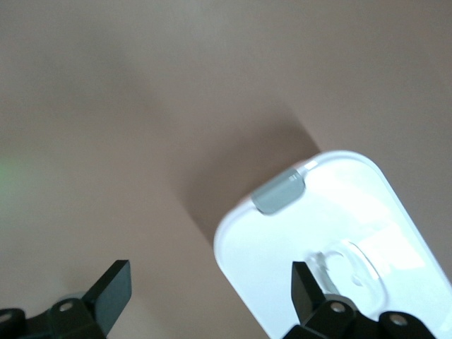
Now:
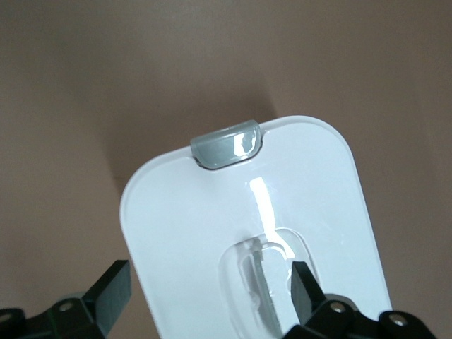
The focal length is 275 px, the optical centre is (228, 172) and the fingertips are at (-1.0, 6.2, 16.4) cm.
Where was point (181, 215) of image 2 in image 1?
[259, 251]
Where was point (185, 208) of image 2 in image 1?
[261, 245]
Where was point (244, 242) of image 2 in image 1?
[310, 257]
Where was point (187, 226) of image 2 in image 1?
[266, 256]
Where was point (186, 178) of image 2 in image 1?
[256, 224]
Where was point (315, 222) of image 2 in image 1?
[362, 229]
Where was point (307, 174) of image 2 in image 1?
[347, 196]
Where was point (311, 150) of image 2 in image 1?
[346, 178]
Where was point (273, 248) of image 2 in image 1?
[335, 256]
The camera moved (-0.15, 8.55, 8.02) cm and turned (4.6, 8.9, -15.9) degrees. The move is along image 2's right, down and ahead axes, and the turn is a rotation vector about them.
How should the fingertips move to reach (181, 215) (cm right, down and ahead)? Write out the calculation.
Match in image 1: (259, 251)
Lens distortion: small
With the camera's turn undone = (259, 251) rotated by (-4.6, -8.9, 15.9) degrees = (190, 275)
Shift in y = 275 - 215 = 60 px
Pixels from centre = 275 - 172 = 103 px
Depth = (focal length * move down - pixels from centre * move ahead) / shift = (275 * 8.55 - 103 * 8.02) / 60 = (2351.25 - 826.06) / 60 = 1525.19 / 60 = 25.4 cm
Right of the camera = (x - centre x) * depth / focal length = (181 - 228) * 25.4 / 275 = -4.3 cm
Down from the camera = (y - centre y) * depth / focal length = (215 - 172) * 25.4 / 275 = 4.0 cm
From the fingertips = (right, down, depth) - fingertips = (-4.3, 4.0, 25.4) - (-1.0, 6.2, 16.4) = (-3.3, -2.2, 9.0) cm
Would closing now pinch that exact spot? no
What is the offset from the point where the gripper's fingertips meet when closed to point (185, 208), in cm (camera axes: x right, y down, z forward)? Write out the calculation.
Match in image 1: (261, 245)
Lens distortion: small
With the camera's turn undone = (261, 245) rotated by (-4.6, -8.9, 15.9) degrees = (194, 269)
Shift in y = 269 - 208 = 61 px
Pixels from centre = 269 - 172 = 97 px
Depth = (focal length * move down - pixels from centre * move ahead) / shift = (275 * 8.55 - 97 * 8.02) / 61 = (2351.25 - 777.94) / 61 = 1573.31 / 61 = 25.8 cm
Right of the camera = (x - centre x) * depth / focal length = (185 - 228) * 25.8 / 275 = -4.0 cm
Down from the camera = (y - centre y) * depth / focal length = (208 - 172) * 25.8 / 275 = 3.4 cm
From the fingertips = (right, down, depth) - fingertips = (-4.0, 3.4, 25.8) - (-1.0, 6.2, 16.4) = (-3.0, -2.8, 9.4) cm
Would closing now pinch that exact spot? no
